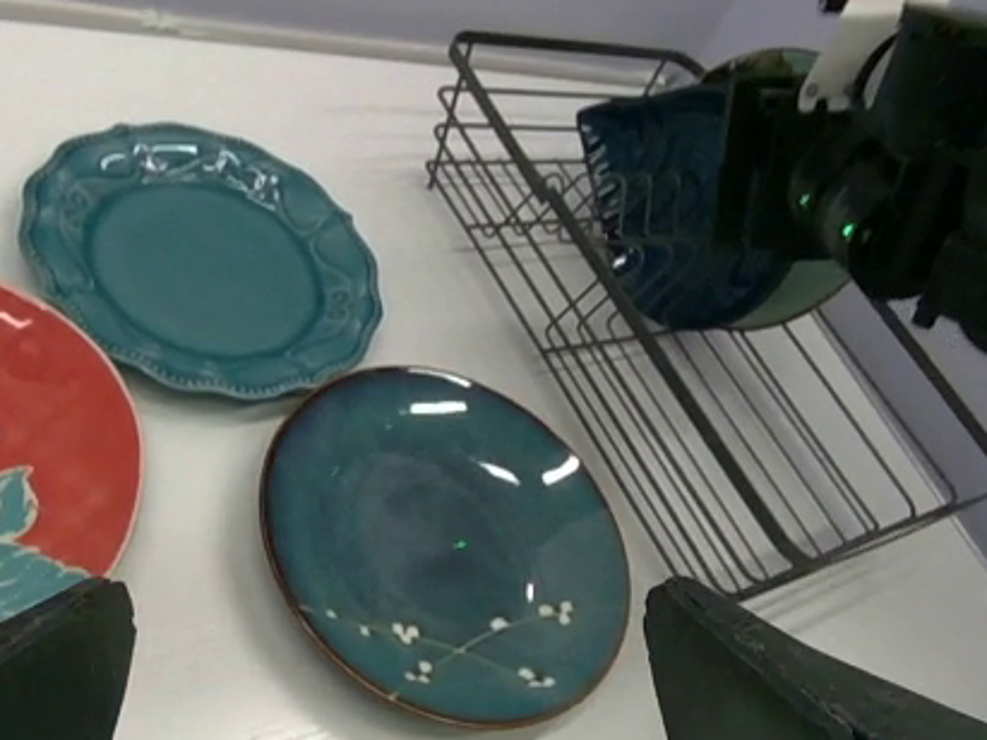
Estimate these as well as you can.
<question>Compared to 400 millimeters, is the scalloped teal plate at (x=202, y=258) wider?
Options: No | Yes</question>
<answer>No</answer>
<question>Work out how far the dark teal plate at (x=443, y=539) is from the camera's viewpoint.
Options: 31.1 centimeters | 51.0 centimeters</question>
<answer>51.0 centimeters</answer>
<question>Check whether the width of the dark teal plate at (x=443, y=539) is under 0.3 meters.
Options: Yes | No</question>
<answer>Yes</answer>
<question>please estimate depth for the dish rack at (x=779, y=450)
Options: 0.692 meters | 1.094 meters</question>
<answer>0.692 meters</answer>
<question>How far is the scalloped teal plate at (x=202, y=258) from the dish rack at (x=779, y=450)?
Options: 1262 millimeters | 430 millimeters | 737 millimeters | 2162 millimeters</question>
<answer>430 millimeters</answer>
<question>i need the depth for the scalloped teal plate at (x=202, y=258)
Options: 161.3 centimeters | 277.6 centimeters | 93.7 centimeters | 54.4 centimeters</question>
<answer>54.4 centimeters</answer>
